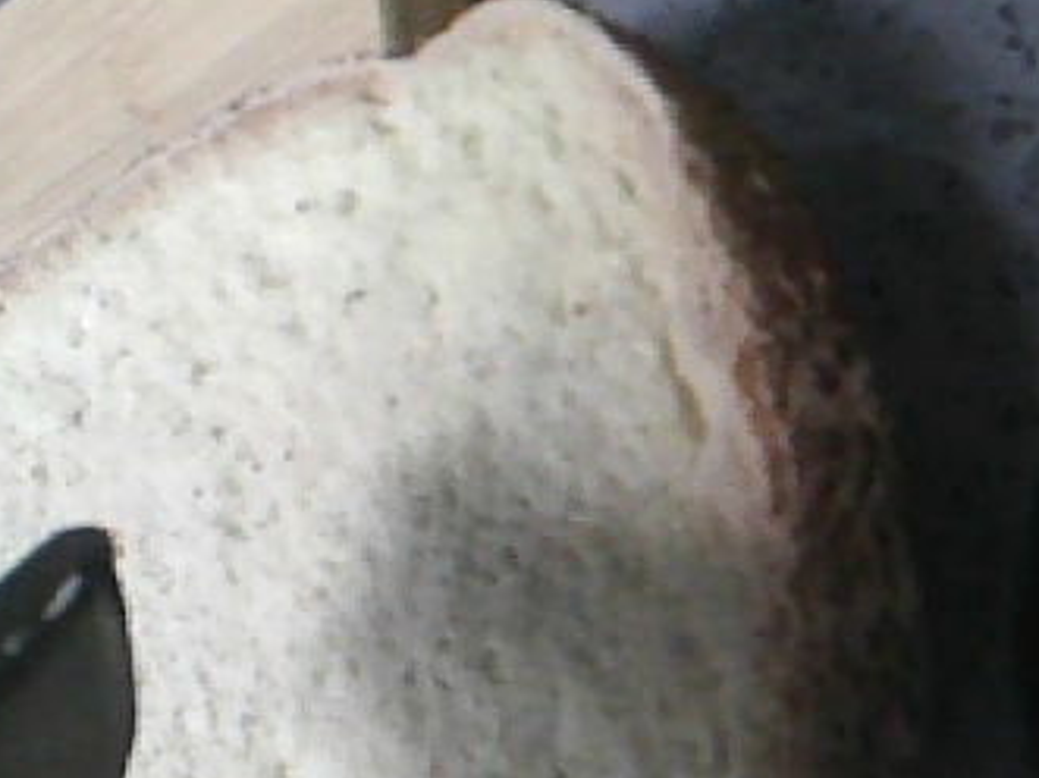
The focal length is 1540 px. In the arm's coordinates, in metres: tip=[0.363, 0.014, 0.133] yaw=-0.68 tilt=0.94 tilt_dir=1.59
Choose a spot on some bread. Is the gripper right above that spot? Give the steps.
Bread: at (415, 522)
Spot straight below the gripper: (616, 623)
Gap right in the picture ≈ -0.023 m
Gap up in the picture ≈ 0.009 m
Picture right, in the arm's axes = (cos(yaw), sin(yaw)) = (cos(-0.68), sin(-0.68)) = (0.778, -0.629)
Picture up, in the arm's axes = (-sin(yaw), cos(yaw)) = (0.629, 0.778)
Move = gap right × picture right + gap up × picture up = -0.023 × (0.778, -0.629) + 0.009 × (0.629, 0.778) = (-0.012, 0.021) m
New position = tip + move = (0.363, 0.014) + (-0.012, 0.021) = (0.351, 0.035) m
Distance to move = √((-0.012)² + 0.021²) = 0.024 m
Lined up (within 0.02 m)? 0.024 ≥ 0.02, so no
